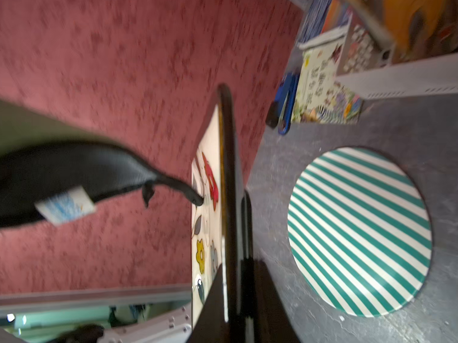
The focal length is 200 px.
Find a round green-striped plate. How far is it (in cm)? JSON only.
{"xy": [359, 226], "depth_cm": 33.2}
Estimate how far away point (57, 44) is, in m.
0.45
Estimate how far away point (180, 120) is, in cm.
60.1
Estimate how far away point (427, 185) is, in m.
0.27
